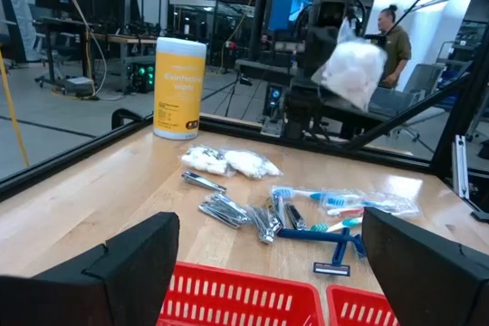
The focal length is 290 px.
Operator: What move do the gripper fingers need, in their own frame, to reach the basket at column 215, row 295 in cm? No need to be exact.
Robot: I'd say 3 centimetres left, 13 centimetres down and 10 centimetres forward.
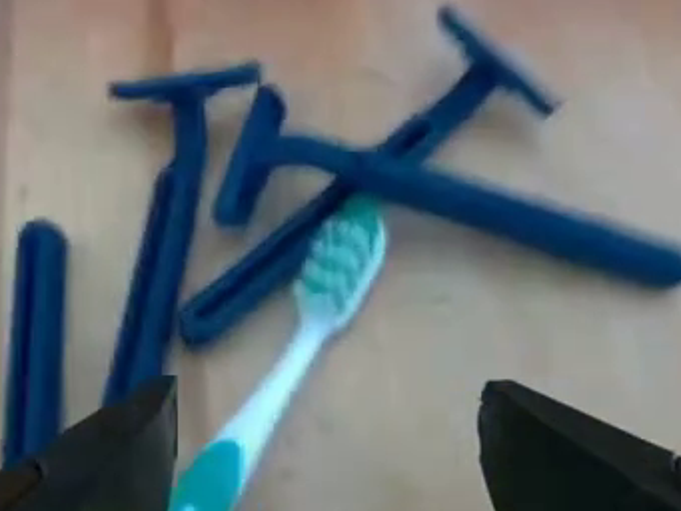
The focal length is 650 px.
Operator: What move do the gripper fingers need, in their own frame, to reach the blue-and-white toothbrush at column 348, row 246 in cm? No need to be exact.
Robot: I'd say 1 centimetre right, 1 centimetre up and 6 centimetres forward.
